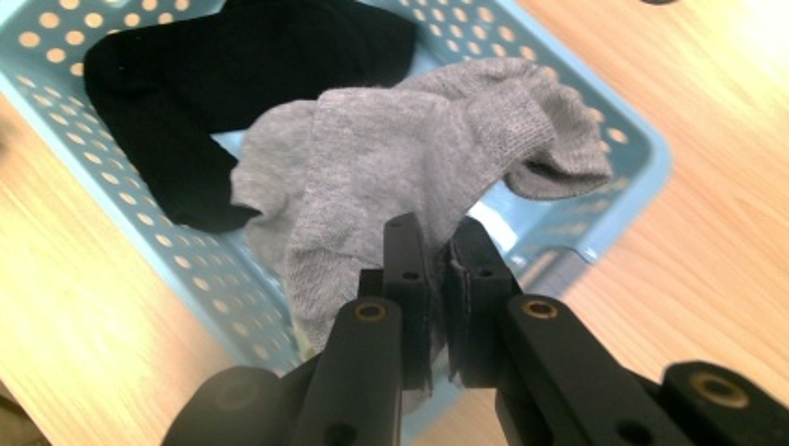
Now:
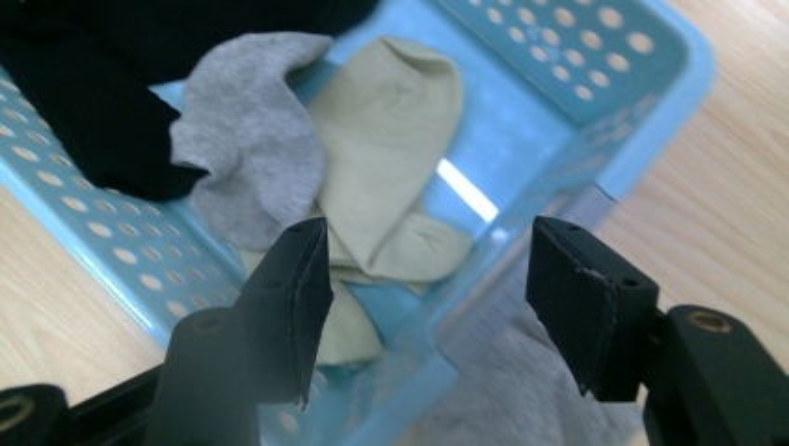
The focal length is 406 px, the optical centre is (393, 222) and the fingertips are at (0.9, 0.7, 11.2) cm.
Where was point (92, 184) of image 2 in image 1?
[171, 222]
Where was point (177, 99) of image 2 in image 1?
[236, 148]
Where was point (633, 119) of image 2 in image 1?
[610, 196]
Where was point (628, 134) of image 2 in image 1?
[604, 209]
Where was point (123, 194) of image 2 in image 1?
[191, 228]
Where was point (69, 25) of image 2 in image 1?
[152, 83]
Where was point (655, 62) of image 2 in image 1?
[629, 152]
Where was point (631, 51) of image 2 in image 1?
[612, 139]
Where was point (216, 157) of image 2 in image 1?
[268, 200]
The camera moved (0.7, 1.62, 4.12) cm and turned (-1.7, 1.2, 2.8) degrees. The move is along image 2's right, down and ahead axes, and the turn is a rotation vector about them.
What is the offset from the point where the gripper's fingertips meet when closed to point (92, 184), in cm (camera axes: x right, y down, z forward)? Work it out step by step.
Same point in image 1: (171, 222)
Lens distortion: small
With the camera's turn undone = (171, 222) rotated by (1.7, -1.2, -2.8) degrees = (160, 221)
Shift in x = 160 - 92 = 68 px
Pixels from centre = 160 - 393 = -233 px
Depth = (focal length * move right - pixels from centre * move ahead) / shift = (406 * 0.7 - (-233) * 4.12) / 68 = (284.2 - (-959.96)) / 68 = 1244.16 / 68 = 18.3 cm
Right of the camera ~ -13.8 cm
Down from the camera ~ -1.7 cm
From the fingertips = (right, down, depth) - fingertips = (-13.8, -1.7, 18.3) - (0.9, 0.7, 11.2) = (-14.7, -2.4, 7.1) cm
Between the fingers? no
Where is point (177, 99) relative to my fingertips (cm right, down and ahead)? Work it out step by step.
Same point in image 1: (236, 148)
Lens distortion: small
With the camera's turn undone = (236, 148) rotated by (1.7, -1.2, -2.8) degrees = (221, 143)
Shift in x = 221 - 177 = 44 px
Pixels from centre = 221 - 393 = -172 px
Depth = (focal length * move right - pixels from centre * move ahead) / shift = (406 * 0.7 - (-172) * 4.12) / 44 = (284.2 - (-708.64)) / 44 = 992.84 / 44 = 22.6 cm
Right of the camera = (x - centre x) * depth / focal length = (177 - 393) * 22.6 / 406 = -12.0 cm
Down from the camera = (y - centre y) * depth / focal length = (99 - 222) * 22.6 / 406 = -6.8 cm
From the fingertips = (right, down, depth) - fingertips = (-12.0, -6.8, 22.6) - (0.9, 0.7, 11.2) = (-12.9, -7.5, 11.4) cm
Between the fingers? no
